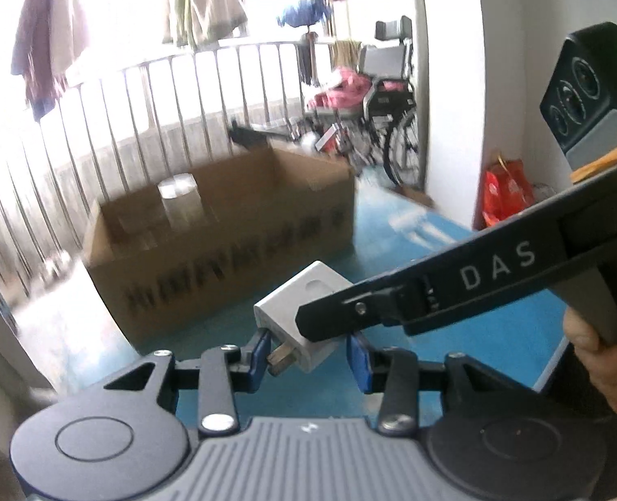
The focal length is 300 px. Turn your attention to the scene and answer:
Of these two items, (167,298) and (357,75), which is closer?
(167,298)

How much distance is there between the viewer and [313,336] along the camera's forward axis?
5.01 inches

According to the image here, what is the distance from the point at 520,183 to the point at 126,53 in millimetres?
2290

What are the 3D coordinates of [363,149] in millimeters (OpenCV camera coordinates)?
(300, -560, 1593)

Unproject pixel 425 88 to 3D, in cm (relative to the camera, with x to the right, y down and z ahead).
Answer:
(58.3, -82.0, 129.5)

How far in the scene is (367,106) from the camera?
4.513 ft

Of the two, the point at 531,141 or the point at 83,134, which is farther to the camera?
the point at 83,134

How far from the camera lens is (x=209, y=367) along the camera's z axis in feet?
0.283

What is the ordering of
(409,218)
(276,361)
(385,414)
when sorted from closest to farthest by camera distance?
1. (385,414)
2. (276,361)
3. (409,218)

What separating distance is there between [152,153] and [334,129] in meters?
1.216

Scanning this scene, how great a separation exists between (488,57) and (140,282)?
1.343 metres

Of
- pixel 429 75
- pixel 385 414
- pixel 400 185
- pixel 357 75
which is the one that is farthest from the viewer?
pixel 400 185

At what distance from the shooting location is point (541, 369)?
21.1 cm

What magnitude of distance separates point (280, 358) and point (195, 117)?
2054 mm

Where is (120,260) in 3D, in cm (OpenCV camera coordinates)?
(-17.6, 0.7, 24.5)

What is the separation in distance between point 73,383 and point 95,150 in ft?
6.066

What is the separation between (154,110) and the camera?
1.626 meters

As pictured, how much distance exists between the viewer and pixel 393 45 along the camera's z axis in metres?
1.600

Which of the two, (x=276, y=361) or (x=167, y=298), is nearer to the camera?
(x=276, y=361)

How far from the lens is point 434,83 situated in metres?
1.179

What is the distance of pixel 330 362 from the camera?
26.2 centimetres

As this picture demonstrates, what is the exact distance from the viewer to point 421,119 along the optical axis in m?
1.410

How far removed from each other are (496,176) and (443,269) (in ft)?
4.020
